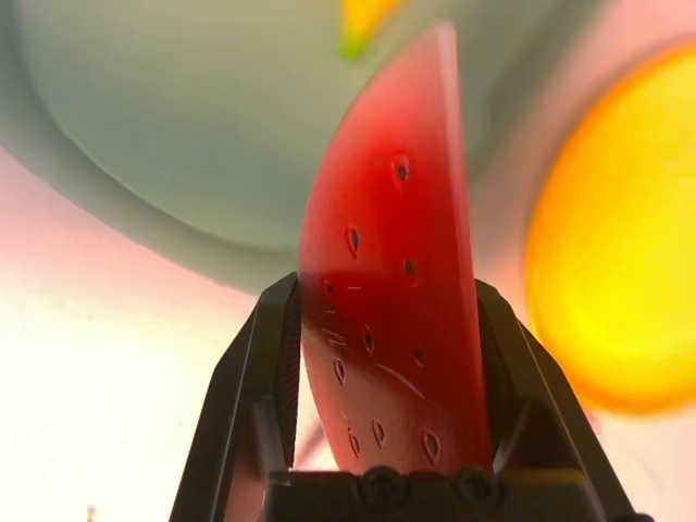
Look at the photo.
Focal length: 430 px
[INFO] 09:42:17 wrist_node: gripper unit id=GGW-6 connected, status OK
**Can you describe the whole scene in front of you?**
My black gripper is holding a red watermelon wedge with dark seed marks, which looks like a toy. Behind it, out of focus, are a grey-green dish with a small yellow-and-green tip showing in it and a round yellow-orange object to the right. The surface underneath is pale and pinkish, and brightly lit at the left.

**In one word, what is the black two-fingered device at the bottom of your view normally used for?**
Gripping

**Checking: how far is the spot at <613, 215> from the watermelon wedge @ <392, 261> (centimeters)? Reply in plain English.**
Straight-line distance, the spot at <613, 215> to the watermelon wedge @ <392, 261>: 18.2 cm.

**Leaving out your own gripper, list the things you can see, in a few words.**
Watermelon wedge, grey-green dish, round yellow-orange object, small yellow-and-green tip.

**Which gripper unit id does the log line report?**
The log line reports gripper unit id GGW-6.

